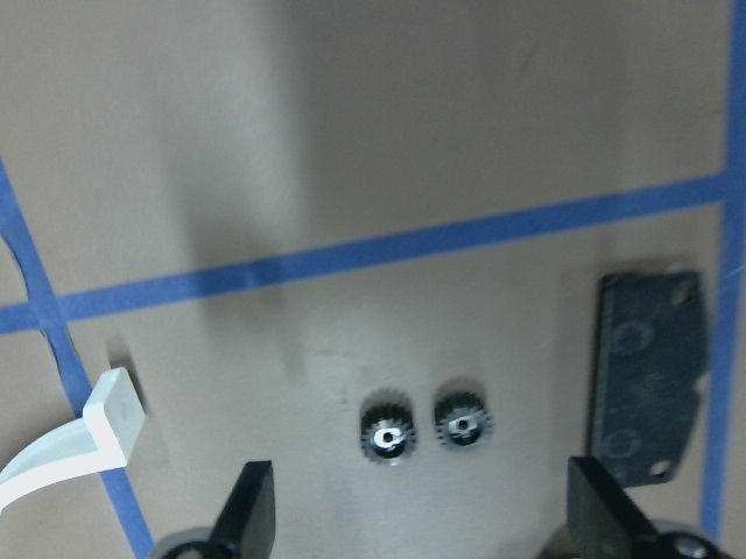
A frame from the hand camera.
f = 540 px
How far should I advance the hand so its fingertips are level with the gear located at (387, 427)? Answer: 43 millimetres
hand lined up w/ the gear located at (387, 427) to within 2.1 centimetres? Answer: yes
